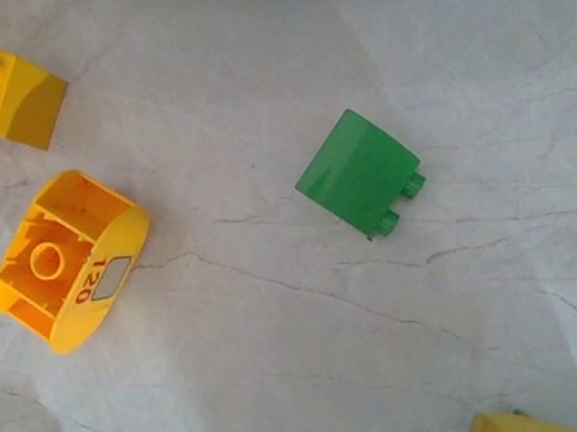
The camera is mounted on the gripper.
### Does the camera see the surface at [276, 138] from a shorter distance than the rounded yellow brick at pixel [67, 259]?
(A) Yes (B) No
B

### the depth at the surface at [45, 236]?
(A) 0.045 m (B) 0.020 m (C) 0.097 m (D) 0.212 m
D

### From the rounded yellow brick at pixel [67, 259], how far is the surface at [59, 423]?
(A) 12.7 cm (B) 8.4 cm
B

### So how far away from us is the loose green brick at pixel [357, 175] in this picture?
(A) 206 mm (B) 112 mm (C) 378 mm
A

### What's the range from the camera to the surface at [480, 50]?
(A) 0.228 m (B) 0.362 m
A

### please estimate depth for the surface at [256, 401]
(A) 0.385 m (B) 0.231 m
B

